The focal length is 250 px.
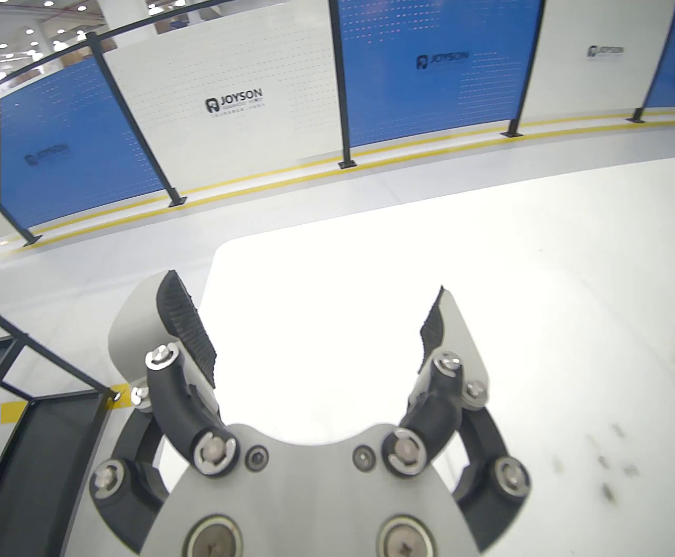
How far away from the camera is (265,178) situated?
2114 millimetres

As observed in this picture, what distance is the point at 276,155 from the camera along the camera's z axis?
2030 mm

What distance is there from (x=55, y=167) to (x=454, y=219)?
2.81m

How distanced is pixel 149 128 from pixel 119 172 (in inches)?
18.14

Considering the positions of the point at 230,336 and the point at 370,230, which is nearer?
the point at 230,336

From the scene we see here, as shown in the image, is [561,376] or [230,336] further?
[230,336]

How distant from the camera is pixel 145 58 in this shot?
58.73 inches

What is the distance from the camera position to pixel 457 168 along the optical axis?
1860mm

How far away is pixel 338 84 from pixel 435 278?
2028mm

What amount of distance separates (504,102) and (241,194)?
2.32 m

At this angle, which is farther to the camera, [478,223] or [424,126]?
[424,126]

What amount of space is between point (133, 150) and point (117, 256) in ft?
2.70

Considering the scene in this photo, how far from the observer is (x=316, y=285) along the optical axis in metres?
0.31

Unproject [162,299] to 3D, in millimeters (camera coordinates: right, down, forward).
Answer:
(-58, 6, 92)

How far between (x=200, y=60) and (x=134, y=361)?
220.6cm

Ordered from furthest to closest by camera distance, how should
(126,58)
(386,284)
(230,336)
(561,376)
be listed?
(126,58) > (386,284) > (230,336) > (561,376)

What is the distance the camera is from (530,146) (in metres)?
1.97

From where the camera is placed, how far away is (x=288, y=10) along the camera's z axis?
144.3 centimetres

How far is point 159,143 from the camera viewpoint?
1.86 m

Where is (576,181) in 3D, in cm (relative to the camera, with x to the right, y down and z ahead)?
(42.8, -16.7, 38.8)

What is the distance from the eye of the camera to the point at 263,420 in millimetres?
203

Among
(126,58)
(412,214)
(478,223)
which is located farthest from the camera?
(126,58)

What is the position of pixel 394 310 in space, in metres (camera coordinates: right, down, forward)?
(0.078, 0.030, 0.262)
